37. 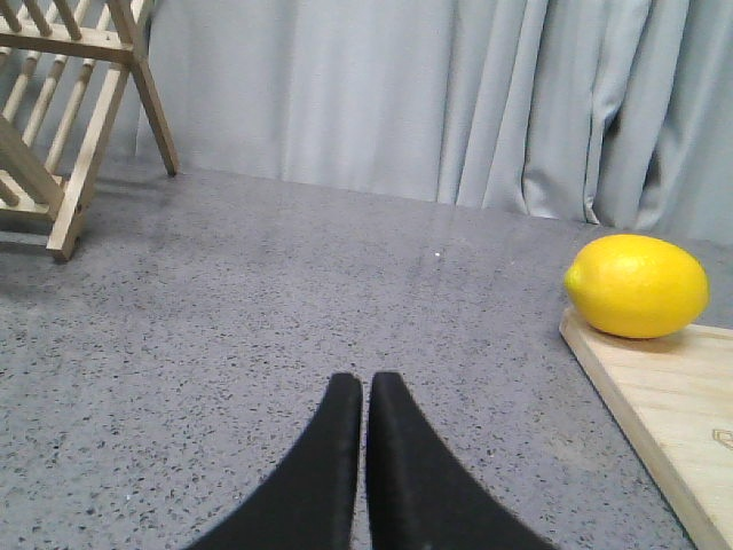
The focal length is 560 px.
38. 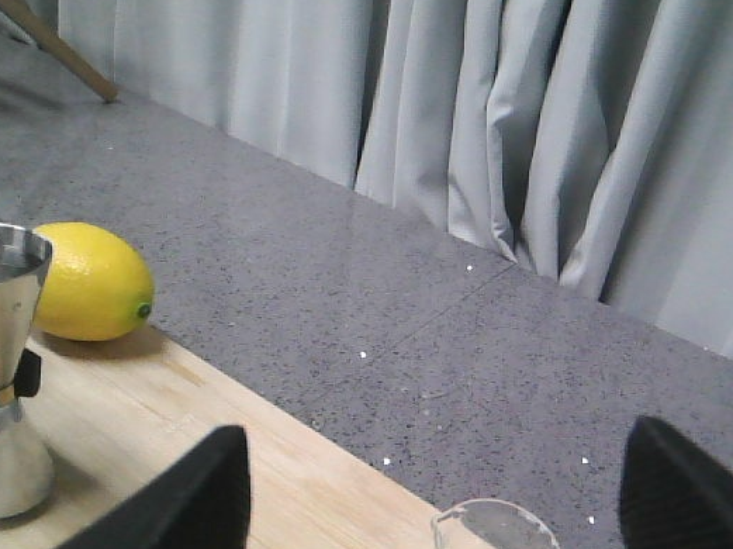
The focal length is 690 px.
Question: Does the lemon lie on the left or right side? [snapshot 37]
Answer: Right

